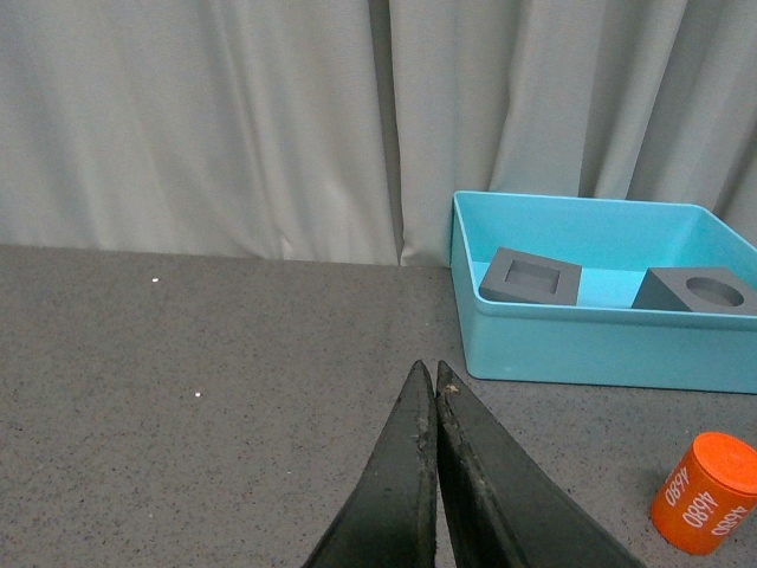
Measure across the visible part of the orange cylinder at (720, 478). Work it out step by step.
Real size ~ 8.6 cm
Endpoints: (675, 544), (745, 443)
Size in the image = sqrt((745 - 675)**2 + (544 - 443)**2) = 123 px
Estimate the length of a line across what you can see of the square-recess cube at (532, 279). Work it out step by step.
Real size ~ 9.0 cm
Endpoints: (486, 272), (577, 287)
Size in the image = sqrt((577 - 486)**2 + (287 - 272)**2) = 92 px
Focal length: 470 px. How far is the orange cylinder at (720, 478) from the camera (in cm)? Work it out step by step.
Depth = focal length * real size / size in the image = 470 * 8.6 / 123 = 32.9 cm
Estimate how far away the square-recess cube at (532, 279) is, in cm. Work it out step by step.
Depth = focal length * real size / size in the image = 470 * 9.0 / 92 = 46.0 cm
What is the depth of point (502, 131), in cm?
56.1
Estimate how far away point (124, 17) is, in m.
0.487
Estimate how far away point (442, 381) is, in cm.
9.3
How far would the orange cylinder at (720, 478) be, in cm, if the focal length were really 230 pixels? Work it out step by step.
Depth = focal length * real size / size in the image = 230 * 8.6 / 123 = 16.1 cm
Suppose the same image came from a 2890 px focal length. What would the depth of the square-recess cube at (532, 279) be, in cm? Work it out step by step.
Depth = focal length * real size / size in the image = 2890 * 9.0 / 92 = 282.7 cm
